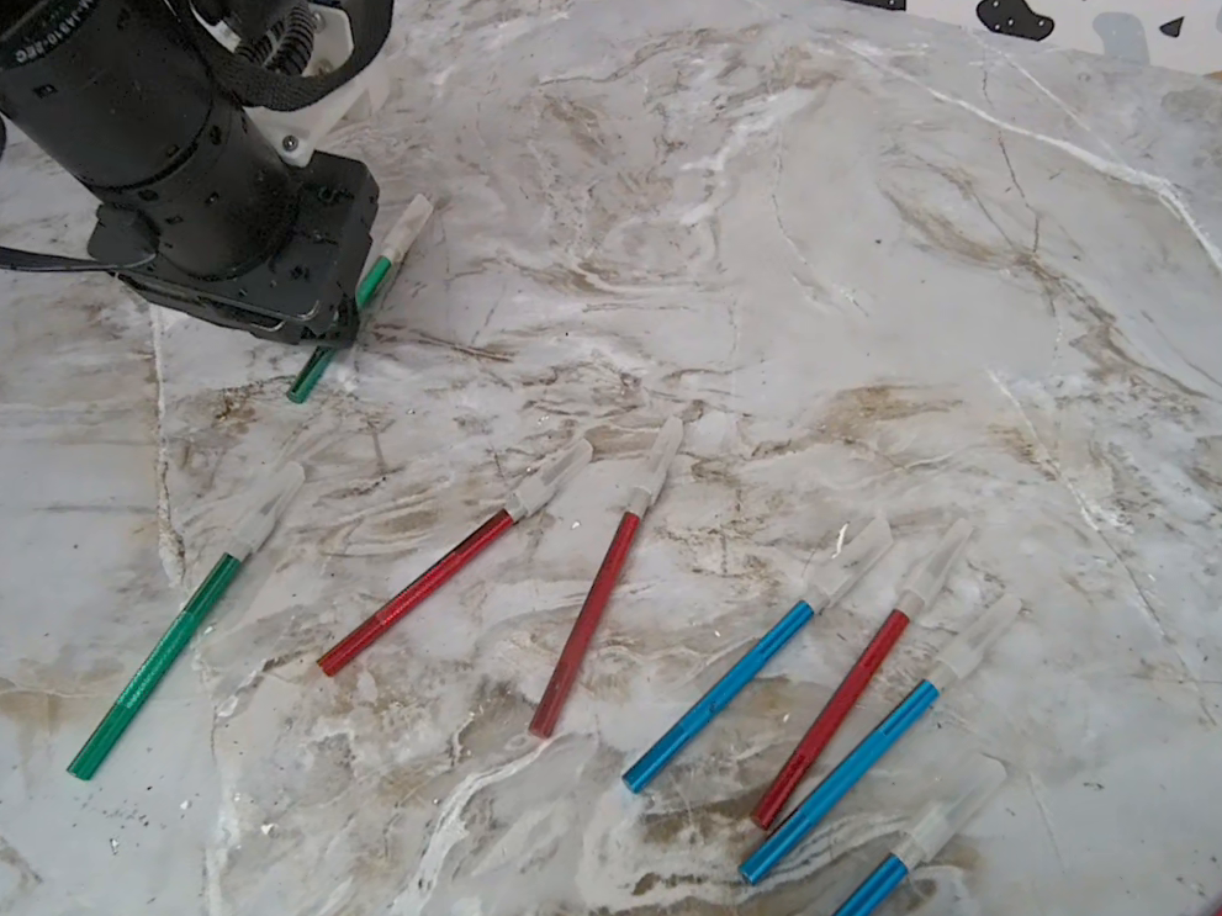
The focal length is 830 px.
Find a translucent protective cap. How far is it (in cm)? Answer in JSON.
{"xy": [546, 478], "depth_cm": 35.8}
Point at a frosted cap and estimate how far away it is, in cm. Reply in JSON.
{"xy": [834, 576], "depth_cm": 32.2}
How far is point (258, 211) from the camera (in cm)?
30.3
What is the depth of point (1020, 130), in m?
0.482
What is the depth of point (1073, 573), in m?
0.329
